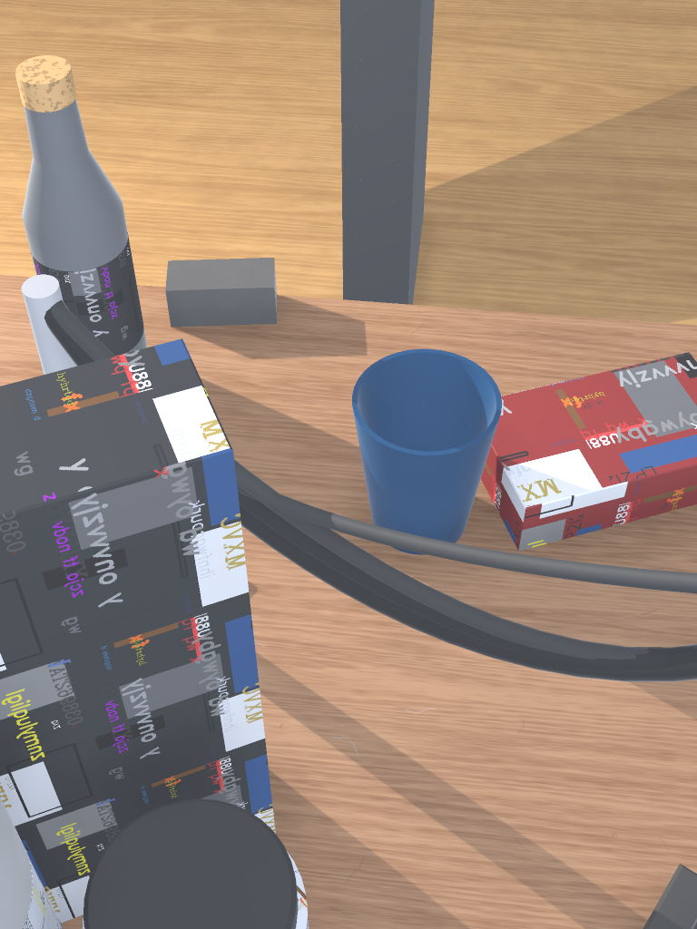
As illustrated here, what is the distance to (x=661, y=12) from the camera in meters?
2.834

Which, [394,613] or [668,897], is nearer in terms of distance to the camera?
[394,613]

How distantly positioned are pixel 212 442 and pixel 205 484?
1.5 cm

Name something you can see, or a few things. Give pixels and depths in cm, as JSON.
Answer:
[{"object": "box", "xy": [595, 451], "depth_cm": 73.0}, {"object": "bottle", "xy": [76, 211], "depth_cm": 70.4}]

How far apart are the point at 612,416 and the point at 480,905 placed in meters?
0.308

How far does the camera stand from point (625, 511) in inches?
28.92

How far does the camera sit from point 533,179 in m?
2.397

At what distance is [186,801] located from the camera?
18.84 inches

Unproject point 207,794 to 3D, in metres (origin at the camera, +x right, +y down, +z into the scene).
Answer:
(-0.064, 0.149, 0.546)

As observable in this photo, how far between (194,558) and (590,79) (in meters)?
2.453

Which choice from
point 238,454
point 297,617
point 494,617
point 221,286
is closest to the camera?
point 494,617

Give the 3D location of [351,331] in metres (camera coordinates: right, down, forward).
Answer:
(0.002, -0.095, 0.862)

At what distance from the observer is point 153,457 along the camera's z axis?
1.272ft

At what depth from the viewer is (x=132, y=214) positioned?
2325 mm

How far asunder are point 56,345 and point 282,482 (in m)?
0.224

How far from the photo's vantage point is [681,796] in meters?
0.625

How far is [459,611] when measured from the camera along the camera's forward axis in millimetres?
512

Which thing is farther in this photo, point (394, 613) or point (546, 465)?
point (546, 465)
